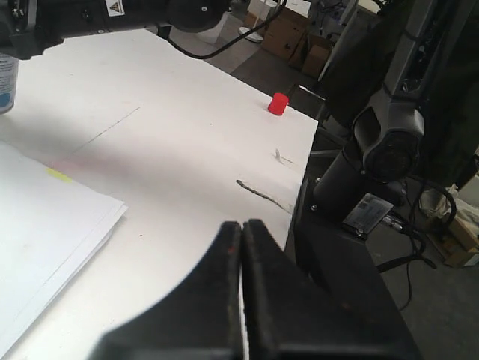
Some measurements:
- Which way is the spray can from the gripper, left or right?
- left
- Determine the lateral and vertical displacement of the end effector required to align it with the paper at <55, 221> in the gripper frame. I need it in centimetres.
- 18.8 centimetres to the left / 11.7 centimetres down
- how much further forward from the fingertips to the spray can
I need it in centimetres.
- 31.4 centimetres
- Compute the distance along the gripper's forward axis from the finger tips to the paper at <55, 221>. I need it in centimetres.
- 23.4 centimetres
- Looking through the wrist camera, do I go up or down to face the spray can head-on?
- up
